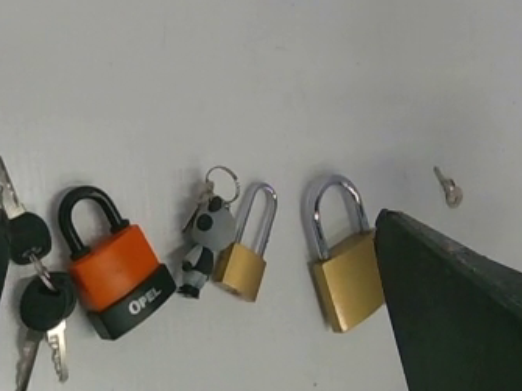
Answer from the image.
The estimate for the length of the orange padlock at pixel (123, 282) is 0.07 meters.
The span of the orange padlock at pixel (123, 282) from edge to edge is 0.04 meters.
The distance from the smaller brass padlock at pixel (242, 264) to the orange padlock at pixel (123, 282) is 0.09 meters.
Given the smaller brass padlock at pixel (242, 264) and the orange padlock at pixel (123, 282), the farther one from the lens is the smaller brass padlock.
